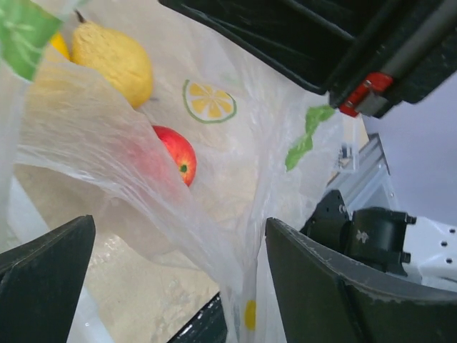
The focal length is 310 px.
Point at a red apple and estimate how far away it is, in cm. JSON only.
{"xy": [178, 146], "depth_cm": 31.7}
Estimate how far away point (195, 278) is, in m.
0.381
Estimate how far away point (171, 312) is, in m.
0.361
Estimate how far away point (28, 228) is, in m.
0.189
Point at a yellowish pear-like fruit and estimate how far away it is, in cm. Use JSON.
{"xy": [106, 50], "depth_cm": 26.7}
